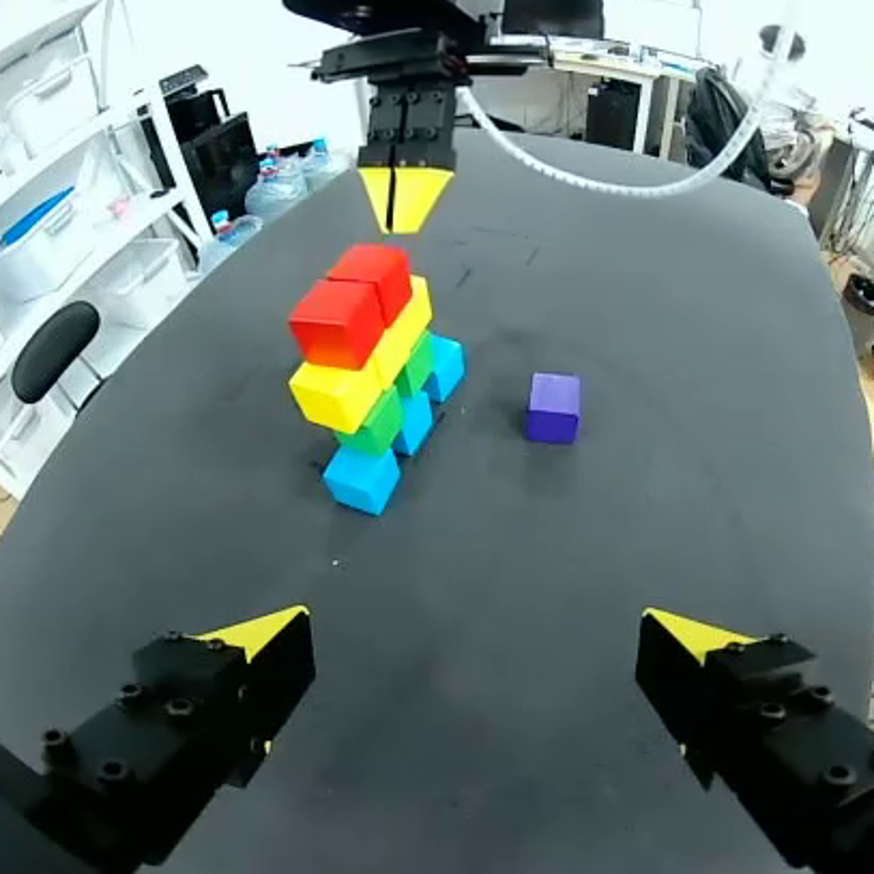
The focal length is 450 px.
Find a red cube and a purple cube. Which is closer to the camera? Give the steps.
Red cube: pixel (379, 267), depth: about 20.1 cm
Purple cube: pixel (555, 396), depth: about 26.3 cm
Compare the depths: 20.1 < 26.3
Closer: red cube
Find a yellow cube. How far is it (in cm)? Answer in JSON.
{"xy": [336, 398], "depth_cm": 19.6}
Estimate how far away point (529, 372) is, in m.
0.316
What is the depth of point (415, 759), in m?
0.181
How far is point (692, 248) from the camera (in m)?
0.416
